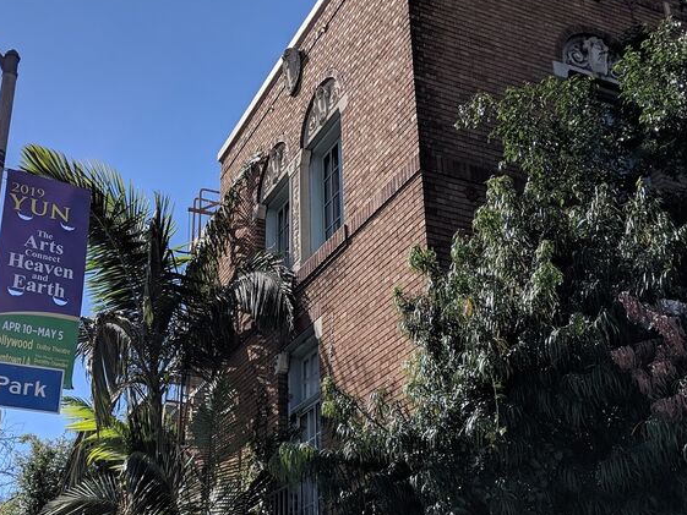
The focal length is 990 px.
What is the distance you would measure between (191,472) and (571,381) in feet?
20.4

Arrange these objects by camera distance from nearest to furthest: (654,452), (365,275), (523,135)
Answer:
(654,452) → (523,135) → (365,275)

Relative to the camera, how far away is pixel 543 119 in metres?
10.5

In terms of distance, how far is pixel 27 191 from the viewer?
8.82 meters

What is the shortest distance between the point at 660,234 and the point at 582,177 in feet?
7.77

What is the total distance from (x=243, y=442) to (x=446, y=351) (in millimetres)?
5052

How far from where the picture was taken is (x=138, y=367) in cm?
1332

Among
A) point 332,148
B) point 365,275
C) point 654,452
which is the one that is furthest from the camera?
point 332,148

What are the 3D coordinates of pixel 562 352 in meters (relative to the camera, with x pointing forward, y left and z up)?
(7.09, -1.53, -0.67)

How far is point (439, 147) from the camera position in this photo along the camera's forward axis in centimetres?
1192

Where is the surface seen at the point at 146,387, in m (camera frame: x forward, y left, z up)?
(13.45, 2.72, -1.80)

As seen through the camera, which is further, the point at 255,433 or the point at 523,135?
the point at 255,433

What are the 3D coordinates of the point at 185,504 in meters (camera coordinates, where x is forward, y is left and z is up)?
(11.79, 1.91, -3.00)

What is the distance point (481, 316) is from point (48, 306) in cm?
368

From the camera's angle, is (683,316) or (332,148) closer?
(683,316)

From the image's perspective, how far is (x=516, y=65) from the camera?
1346cm

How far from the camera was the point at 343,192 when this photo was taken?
1380 cm

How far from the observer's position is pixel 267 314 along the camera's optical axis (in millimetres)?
14268

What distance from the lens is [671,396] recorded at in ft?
21.9

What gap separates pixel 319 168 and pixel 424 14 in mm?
3320

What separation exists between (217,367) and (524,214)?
7155 mm

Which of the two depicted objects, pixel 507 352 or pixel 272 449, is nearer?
pixel 507 352

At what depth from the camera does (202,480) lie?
11.8 metres
